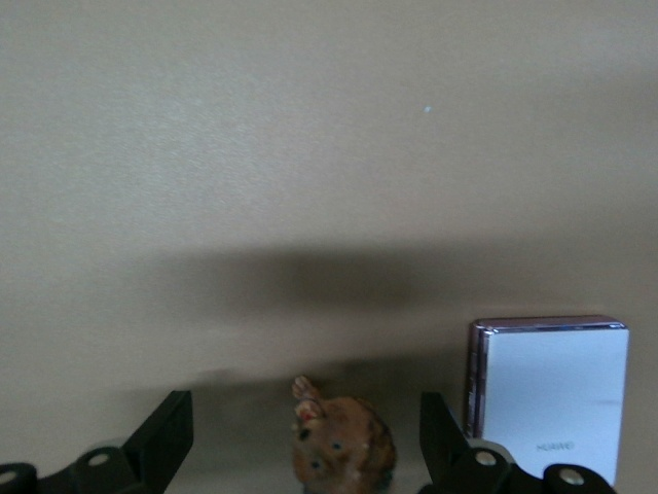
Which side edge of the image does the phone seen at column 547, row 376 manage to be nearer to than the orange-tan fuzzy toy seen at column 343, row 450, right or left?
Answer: right
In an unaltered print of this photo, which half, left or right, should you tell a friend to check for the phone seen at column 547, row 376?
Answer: right
